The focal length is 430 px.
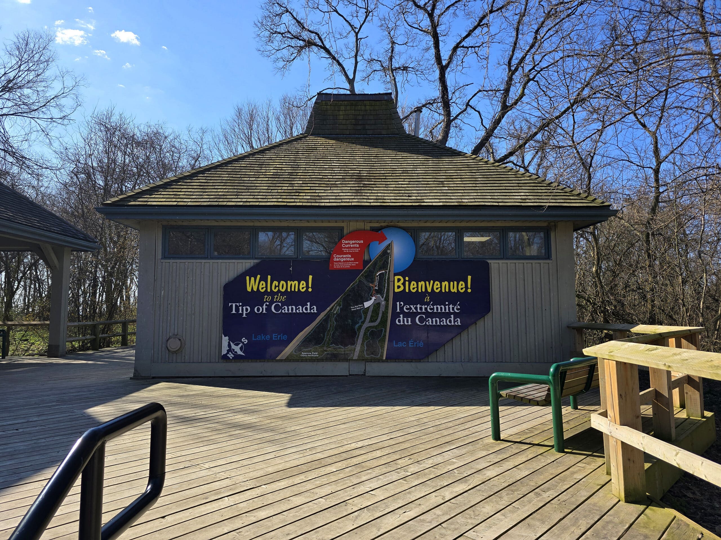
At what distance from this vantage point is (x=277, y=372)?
8.08m

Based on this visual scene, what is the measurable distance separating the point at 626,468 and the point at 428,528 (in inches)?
62.3

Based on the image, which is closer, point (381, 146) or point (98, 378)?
point (98, 378)

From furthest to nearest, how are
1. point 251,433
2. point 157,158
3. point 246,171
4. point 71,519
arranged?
point 157,158
point 246,171
point 251,433
point 71,519

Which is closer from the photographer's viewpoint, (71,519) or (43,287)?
(71,519)

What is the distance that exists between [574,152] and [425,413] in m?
4.26

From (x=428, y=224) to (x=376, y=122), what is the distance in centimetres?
461

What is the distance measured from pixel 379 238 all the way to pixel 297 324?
7.34 ft

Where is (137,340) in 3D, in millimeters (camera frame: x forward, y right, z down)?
(8016, -4130, 1300)

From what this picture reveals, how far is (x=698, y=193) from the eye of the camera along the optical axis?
666cm

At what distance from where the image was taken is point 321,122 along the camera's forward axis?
11633 mm

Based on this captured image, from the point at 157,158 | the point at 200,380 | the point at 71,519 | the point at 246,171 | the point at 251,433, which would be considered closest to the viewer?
the point at 71,519

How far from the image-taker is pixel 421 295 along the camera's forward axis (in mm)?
8102

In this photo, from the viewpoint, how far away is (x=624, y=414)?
324 cm

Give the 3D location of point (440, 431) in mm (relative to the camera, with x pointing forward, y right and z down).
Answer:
(4859, 902, 1818)

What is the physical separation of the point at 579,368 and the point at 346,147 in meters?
7.88

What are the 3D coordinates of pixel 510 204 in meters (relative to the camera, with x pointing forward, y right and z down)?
(8.01, 2.77, -1.22)

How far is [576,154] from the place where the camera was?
6242 mm

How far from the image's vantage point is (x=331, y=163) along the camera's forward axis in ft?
32.3

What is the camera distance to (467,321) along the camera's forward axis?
8.09 m

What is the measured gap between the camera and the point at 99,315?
57.7ft

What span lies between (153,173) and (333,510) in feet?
71.3

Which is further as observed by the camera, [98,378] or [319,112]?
[319,112]
